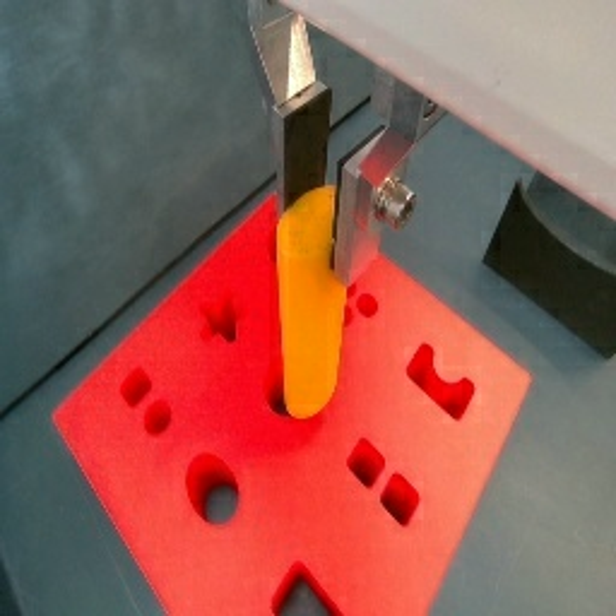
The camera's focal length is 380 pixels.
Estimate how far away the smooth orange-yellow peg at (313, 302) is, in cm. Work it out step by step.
True size ≈ 2.7 cm
Endpoints: (279, 305), (342, 301)
Size in the image = √((342 - 279)² + (305 - 301)²) = 63 px
Depth = focal length × true size / size in the image = 380 × 2.7 / 63 = 16.3 cm
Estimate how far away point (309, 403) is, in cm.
21.4
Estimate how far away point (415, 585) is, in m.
0.201
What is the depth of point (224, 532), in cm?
21.4
